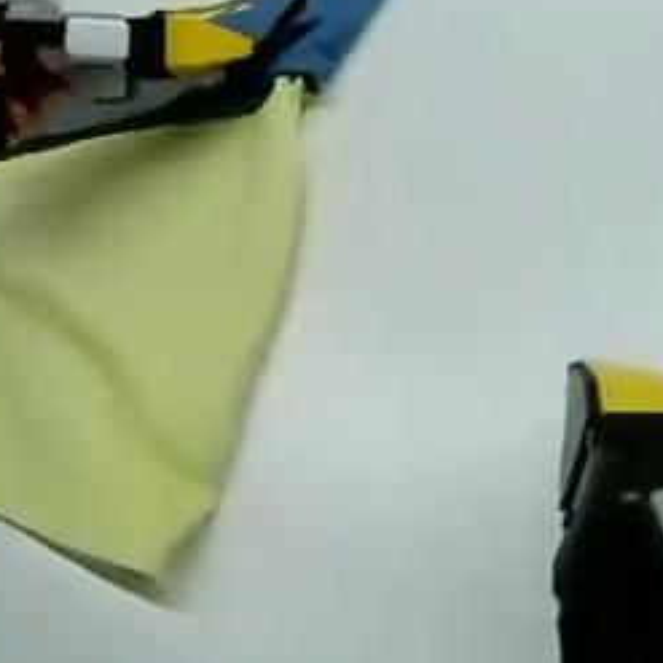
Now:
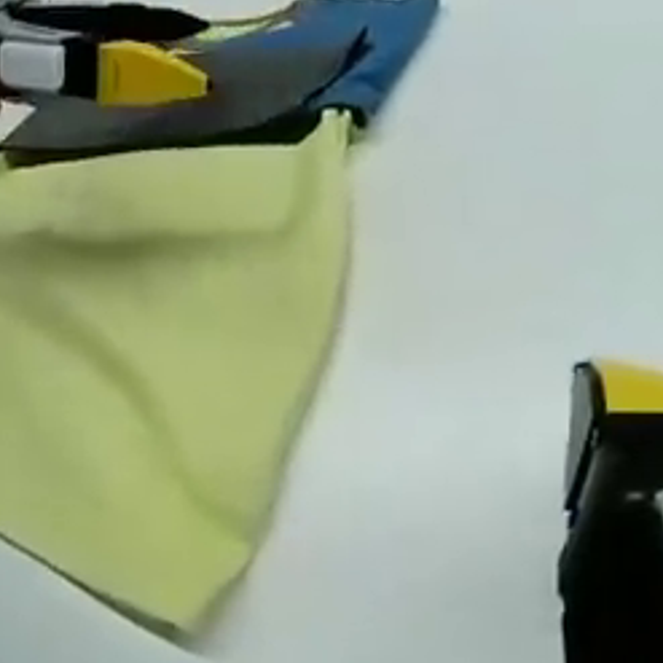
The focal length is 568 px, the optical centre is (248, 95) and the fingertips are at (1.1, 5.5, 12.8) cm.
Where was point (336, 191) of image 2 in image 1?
[290, 158]
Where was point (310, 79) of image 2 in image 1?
[265, 53]
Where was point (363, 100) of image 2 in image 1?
[316, 68]
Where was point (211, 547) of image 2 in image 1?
[176, 496]
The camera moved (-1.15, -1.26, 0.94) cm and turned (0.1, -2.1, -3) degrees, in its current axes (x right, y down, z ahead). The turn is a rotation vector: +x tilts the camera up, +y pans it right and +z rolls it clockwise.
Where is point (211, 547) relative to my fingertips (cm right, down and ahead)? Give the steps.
Match in image 1: (176, 496)
Lens distortion: too large to triangulate
Estimated depth ≈ 12.3 cm
Right of the camera ≈ -1.1 cm
Down from the camera ≈ 12.8 cm
Offset = (right, down, depth) - fingertips = (-1.1, 12.8, 12.3) - (1.1, 5.5, 12.8) = (-2.2, 7.3, -0.5) cm
Between the fingers? no
